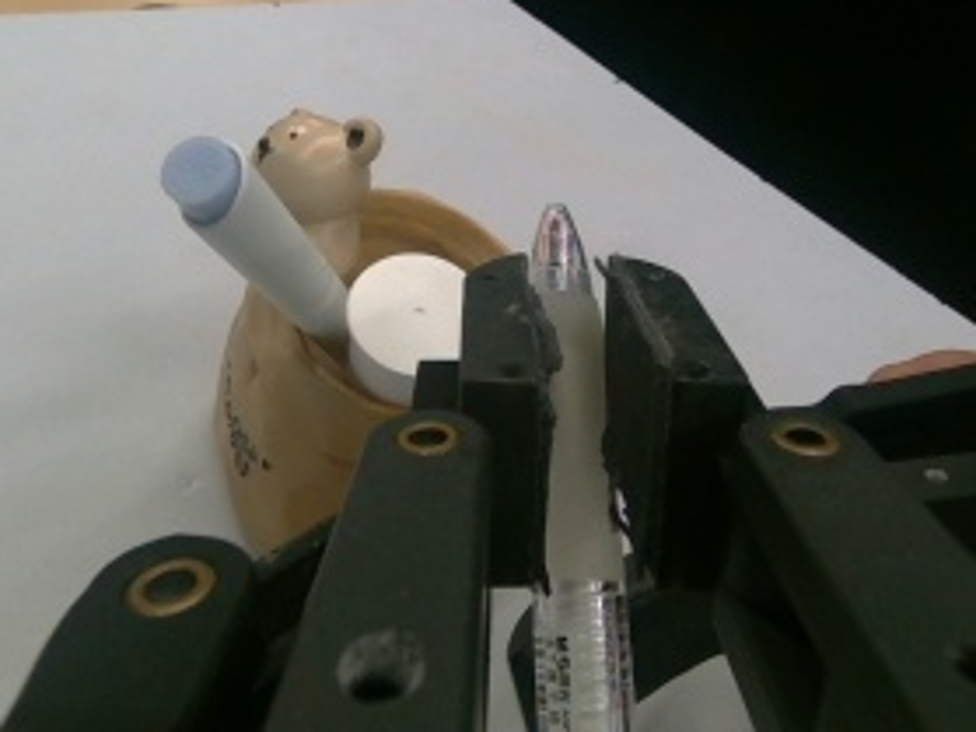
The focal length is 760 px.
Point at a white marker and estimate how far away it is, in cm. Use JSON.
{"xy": [236, 211], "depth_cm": 10.5}
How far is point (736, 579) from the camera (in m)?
0.077
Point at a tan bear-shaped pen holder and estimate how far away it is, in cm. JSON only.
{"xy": [302, 415], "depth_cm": 15.7}
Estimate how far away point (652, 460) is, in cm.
8.0
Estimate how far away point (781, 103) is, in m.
0.996
